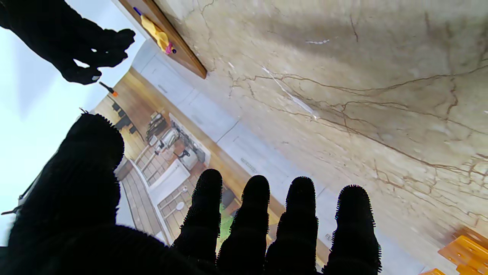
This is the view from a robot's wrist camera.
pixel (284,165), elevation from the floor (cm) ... 1.5
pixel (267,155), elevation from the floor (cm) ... 2.6
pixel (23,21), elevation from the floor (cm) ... 16.1
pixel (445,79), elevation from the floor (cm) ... 0.0
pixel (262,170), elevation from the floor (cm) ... 7.6
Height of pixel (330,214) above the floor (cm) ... 4.1
